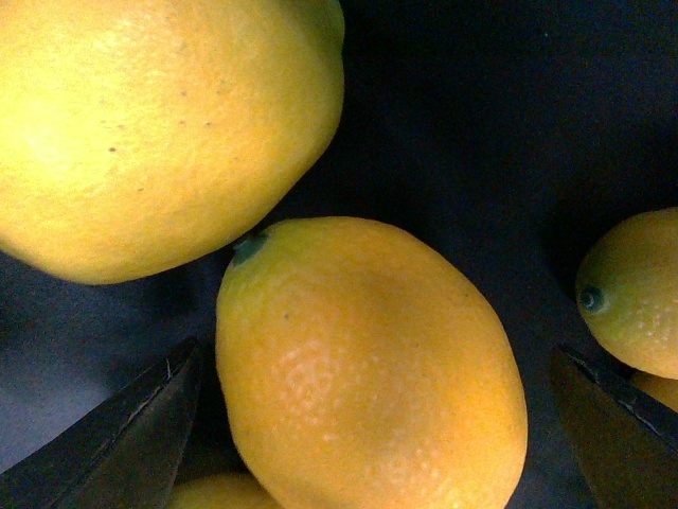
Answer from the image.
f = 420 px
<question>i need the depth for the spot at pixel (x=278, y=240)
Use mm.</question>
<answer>The depth is 83 mm.</answer>
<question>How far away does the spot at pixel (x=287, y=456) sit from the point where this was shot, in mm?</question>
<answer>Roughly 73 mm.</answer>
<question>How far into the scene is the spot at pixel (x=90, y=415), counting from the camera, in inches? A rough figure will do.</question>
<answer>Looks like 3 in.</answer>
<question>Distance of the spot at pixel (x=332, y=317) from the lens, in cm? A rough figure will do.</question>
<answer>It's roughly 7 cm from the lens.</answer>
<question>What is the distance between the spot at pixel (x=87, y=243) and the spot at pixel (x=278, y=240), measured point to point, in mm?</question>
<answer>approx 33 mm</answer>
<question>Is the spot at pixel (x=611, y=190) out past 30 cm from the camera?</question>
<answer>no</answer>
